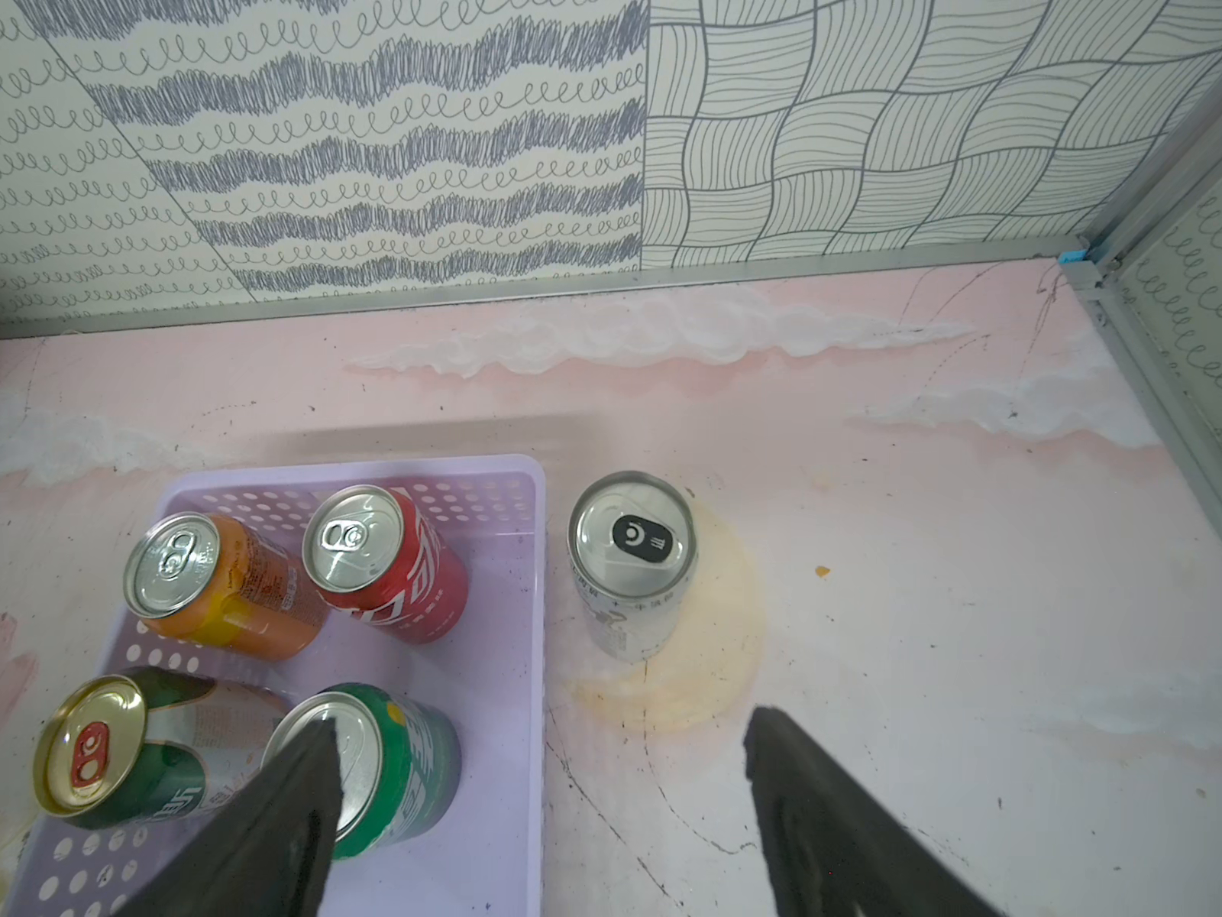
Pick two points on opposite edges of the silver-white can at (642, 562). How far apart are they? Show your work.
Physical span ≈ 5.1 cm
Opposite edges: (575, 578), (696, 551)
Span in the image = sqrt((696 - 575)^2 + (578 - 551)^2) = 124 px
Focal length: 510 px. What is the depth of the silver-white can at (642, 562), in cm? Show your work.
Distance from the camera = focal length * physical span / span in the image = 510 * 5.1 / 124 = 21.0 cm
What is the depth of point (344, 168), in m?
0.427
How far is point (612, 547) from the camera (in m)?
0.214
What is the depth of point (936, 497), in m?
0.348
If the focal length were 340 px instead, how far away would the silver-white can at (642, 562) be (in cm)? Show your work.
Distance from the camera = focal length * physical span / span in the image = 340 * 5.1 / 124 = 14.0 cm
